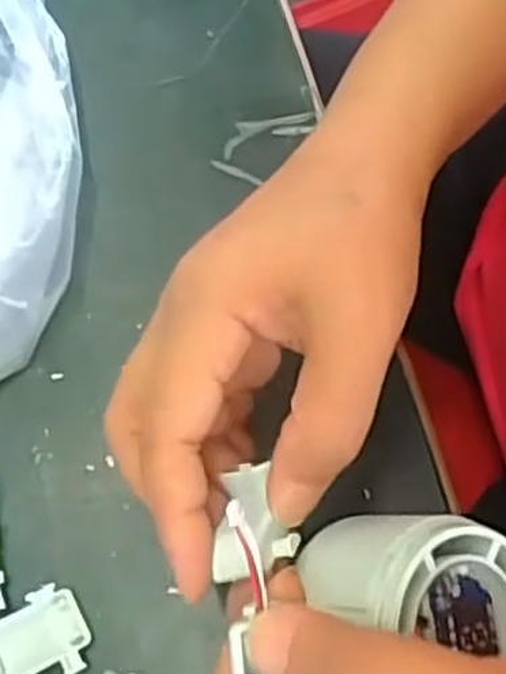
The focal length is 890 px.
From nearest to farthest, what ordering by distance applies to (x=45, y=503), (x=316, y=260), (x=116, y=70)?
1. (x=316, y=260)
2. (x=45, y=503)
3. (x=116, y=70)

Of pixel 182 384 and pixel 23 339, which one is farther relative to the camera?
pixel 23 339

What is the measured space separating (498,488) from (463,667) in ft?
0.909

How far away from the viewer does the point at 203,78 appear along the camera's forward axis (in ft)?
1.271

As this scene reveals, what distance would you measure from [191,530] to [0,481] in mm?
109

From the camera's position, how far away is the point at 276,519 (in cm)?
26.0

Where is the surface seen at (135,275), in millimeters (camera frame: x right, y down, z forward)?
(-48, -25, 361)

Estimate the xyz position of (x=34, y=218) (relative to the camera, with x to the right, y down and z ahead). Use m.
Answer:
(-0.084, -0.045, 0.339)

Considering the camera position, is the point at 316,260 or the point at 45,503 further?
the point at 45,503

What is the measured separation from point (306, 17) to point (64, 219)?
839 mm

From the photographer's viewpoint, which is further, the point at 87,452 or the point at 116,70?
the point at 116,70

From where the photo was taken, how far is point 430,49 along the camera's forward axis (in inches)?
10.75

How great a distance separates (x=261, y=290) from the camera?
0.822 feet

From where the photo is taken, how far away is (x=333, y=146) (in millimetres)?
270

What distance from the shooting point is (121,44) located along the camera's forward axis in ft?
1.279

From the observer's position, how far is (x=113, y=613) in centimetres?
31.6

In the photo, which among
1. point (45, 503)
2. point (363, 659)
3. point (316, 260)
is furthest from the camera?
point (45, 503)

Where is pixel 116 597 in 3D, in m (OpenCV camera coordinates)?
(-0.047, 0.090, 0.318)

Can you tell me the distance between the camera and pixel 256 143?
0.375 m

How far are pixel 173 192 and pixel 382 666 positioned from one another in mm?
217

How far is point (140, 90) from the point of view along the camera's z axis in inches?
15.04

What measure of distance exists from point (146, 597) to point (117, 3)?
258 mm

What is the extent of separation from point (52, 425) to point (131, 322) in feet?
0.164
